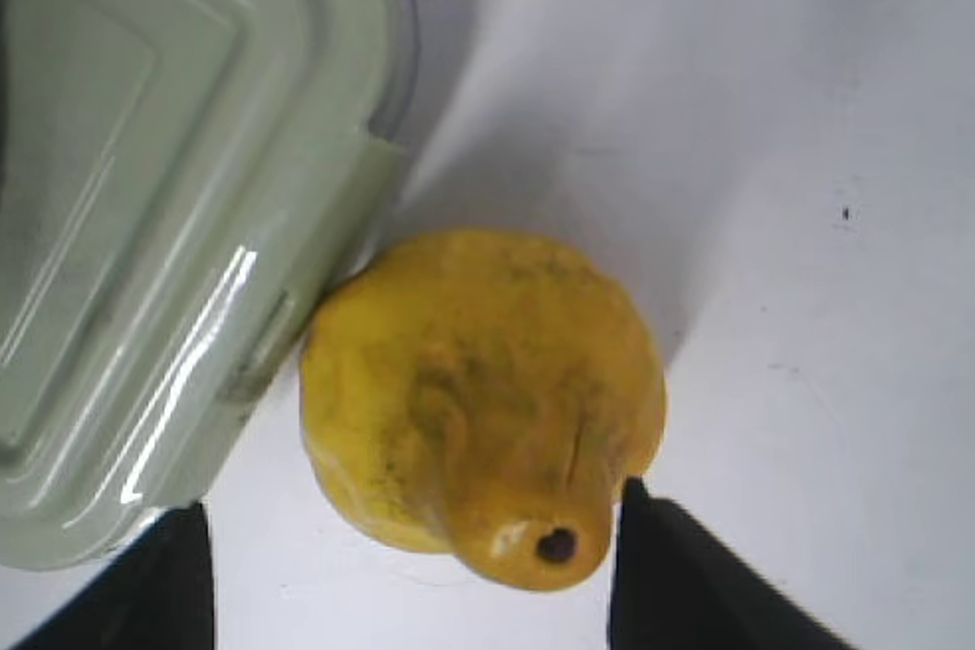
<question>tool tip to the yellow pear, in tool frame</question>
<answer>The yellow pear is 1 centimeter to the right, 0 centimeters up and 5 centimeters forward.</answer>
